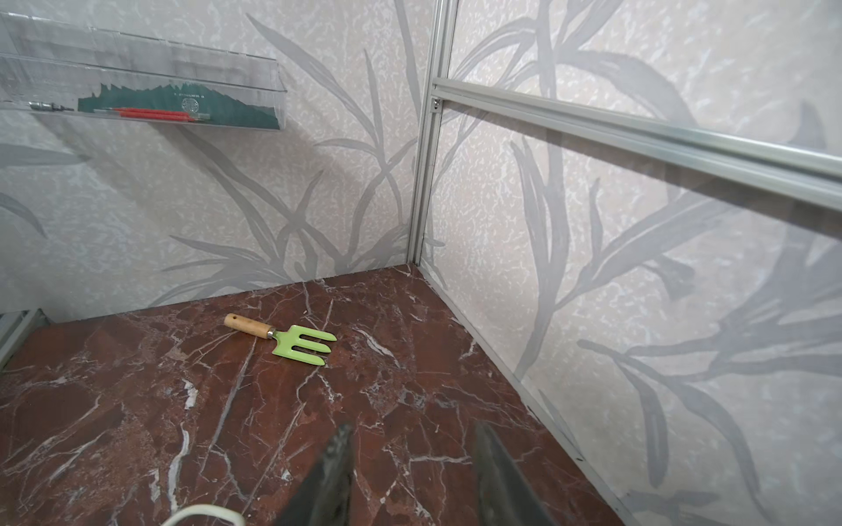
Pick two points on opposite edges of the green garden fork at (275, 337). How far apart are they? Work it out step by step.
Real size ≈ 18.9 cm
Edges: (224, 324), (330, 351)
Size in the image = √((330 − 224)² + (351 − 324)²) = 109 px
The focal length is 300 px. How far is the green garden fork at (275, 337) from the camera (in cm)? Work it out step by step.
Depth = focal length × real size ÷ size in the image = 300 × 18.9 ÷ 109 = 52.0 cm
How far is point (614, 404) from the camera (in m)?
0.393
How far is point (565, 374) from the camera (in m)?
0.453
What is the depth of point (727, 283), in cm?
28.3
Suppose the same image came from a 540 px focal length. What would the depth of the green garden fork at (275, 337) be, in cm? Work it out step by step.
Depth = focal length × real size ÷ size in the image = 540 × 18.9 ÷ 109 = 93.6 cm
